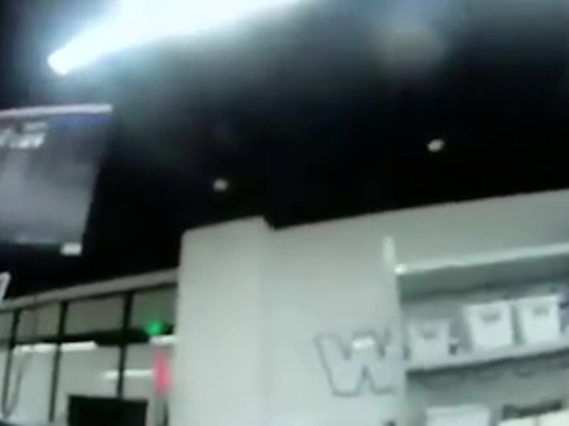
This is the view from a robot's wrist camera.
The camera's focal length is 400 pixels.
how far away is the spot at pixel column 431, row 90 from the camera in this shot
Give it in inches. about 98.7 in
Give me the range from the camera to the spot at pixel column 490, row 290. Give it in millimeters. about 2655 mm
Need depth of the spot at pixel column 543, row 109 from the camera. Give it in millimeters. about 2502 mm
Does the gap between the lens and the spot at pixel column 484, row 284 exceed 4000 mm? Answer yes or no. no
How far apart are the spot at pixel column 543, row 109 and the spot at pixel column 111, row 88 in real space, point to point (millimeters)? about 3030 mm
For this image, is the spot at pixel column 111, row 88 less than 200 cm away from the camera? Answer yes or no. no
